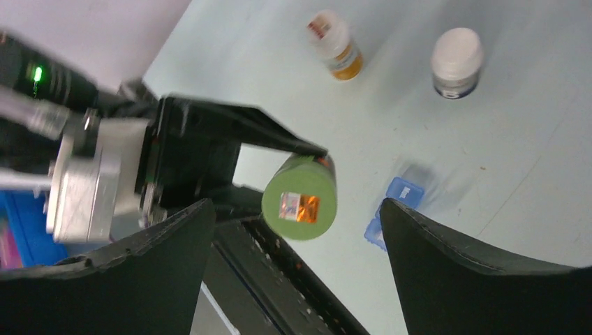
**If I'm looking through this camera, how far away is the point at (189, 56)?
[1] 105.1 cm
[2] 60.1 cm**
2

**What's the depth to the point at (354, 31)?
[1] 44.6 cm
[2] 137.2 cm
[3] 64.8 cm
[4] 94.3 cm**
1

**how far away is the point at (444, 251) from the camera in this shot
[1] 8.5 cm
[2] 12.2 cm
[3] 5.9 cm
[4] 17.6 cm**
1

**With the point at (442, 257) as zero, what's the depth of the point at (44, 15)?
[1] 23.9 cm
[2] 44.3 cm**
2

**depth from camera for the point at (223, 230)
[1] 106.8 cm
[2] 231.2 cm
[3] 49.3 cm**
3

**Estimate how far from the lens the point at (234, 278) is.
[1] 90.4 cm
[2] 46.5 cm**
2

